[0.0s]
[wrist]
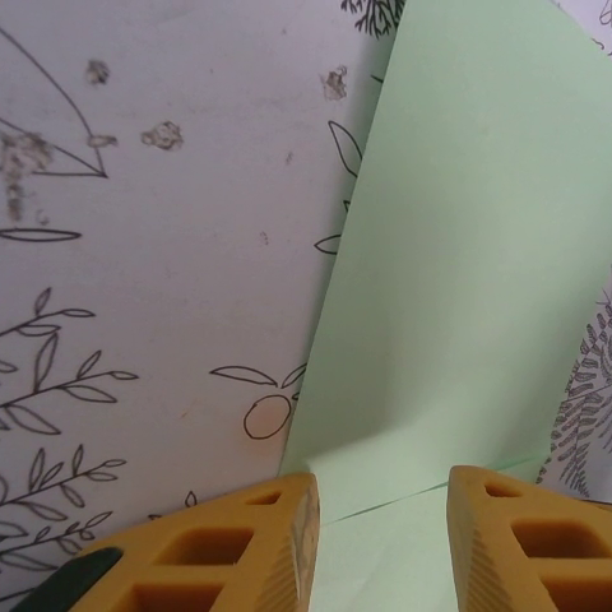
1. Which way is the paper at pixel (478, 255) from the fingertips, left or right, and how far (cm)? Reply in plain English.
In the left-right direction, the paper at pixel (478, 255) is displaced from the claw by 2 centimetres right.
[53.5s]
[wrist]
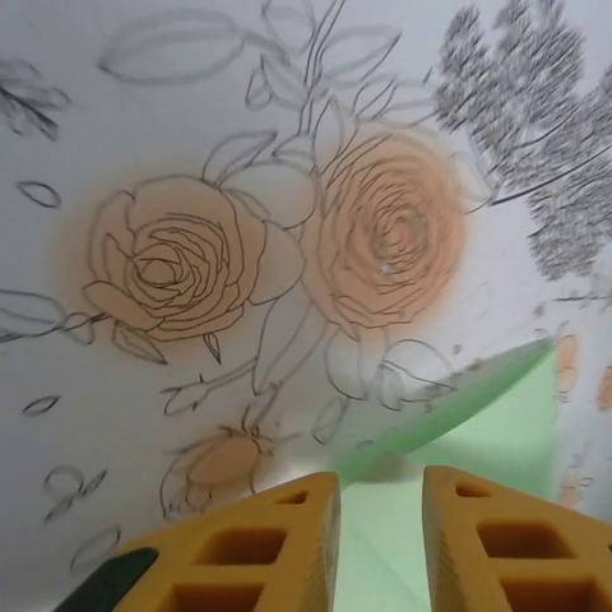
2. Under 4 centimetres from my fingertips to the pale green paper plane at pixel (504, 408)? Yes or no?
No
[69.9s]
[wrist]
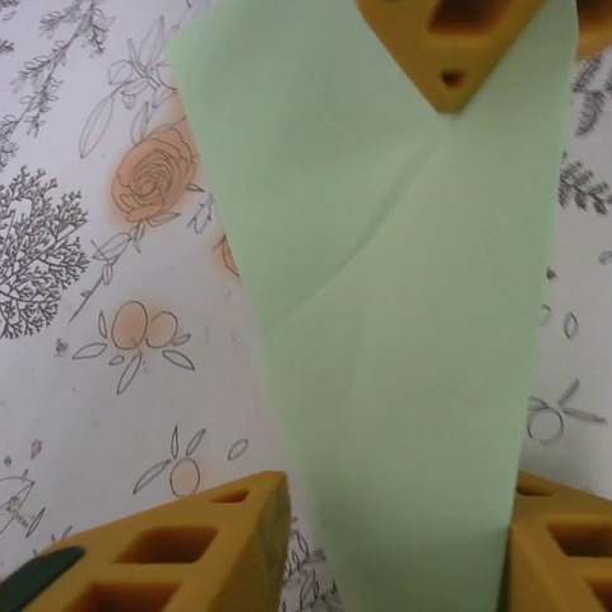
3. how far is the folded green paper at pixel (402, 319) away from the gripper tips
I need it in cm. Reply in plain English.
Straight-line range from the fingertips to the folded green paper at pixel (402, 319): 3 centimetres.
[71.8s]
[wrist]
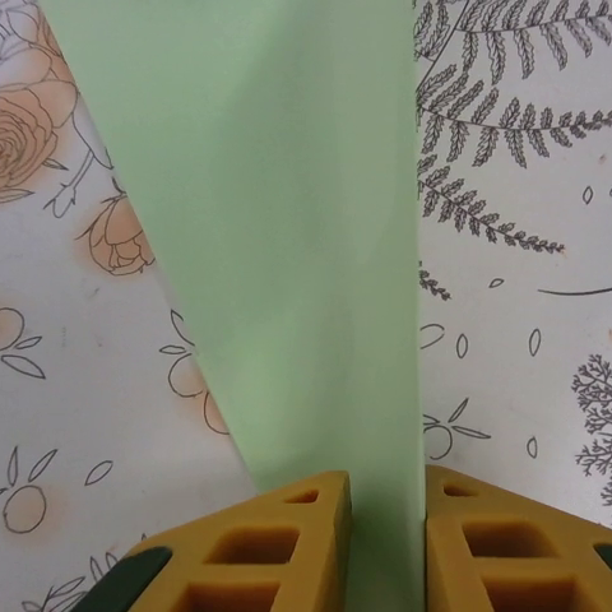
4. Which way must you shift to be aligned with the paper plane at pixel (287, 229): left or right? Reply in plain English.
Relative to the end effector, the paper plane at pixel (287, 229) falls on the left.
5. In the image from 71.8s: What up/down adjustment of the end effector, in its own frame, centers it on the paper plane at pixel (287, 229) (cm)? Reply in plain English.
Aligning the fingers with the paper plane at pixel (287, 229), as seen in the wrist camera, takes a vertical move of 4 centimetres up.
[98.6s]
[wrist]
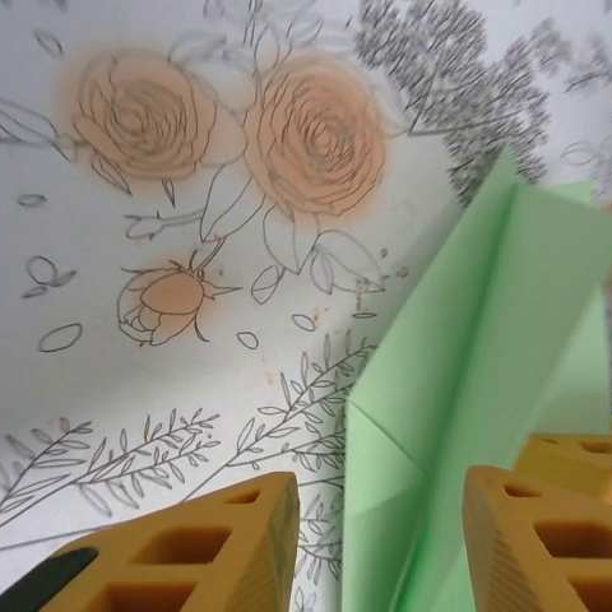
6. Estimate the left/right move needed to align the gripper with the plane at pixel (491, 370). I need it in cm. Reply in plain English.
Taken left-right from the claw, the plane at pixel (491, 370) is located 3 centimetres right.
